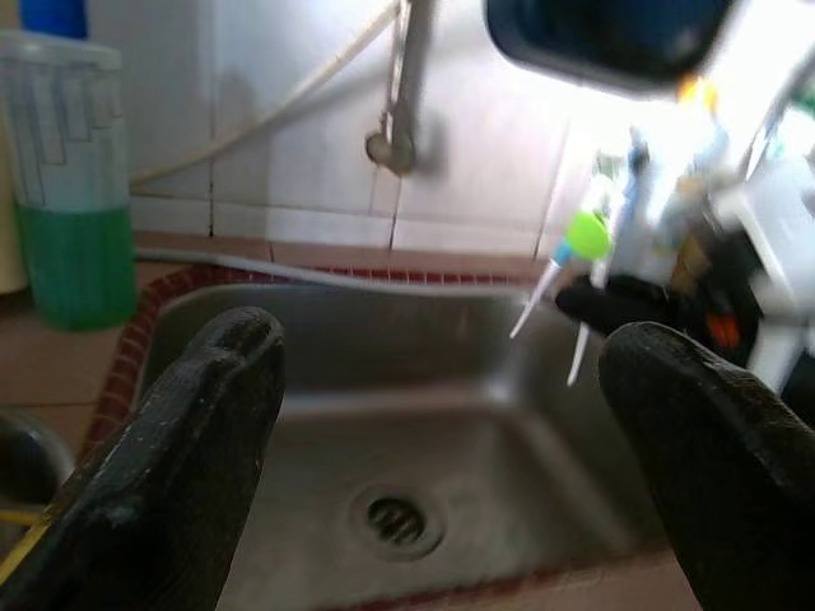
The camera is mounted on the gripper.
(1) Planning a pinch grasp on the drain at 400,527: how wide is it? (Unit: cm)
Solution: My estimate is 7.9 cm.
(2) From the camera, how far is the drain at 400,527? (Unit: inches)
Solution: Around 17.2 in.
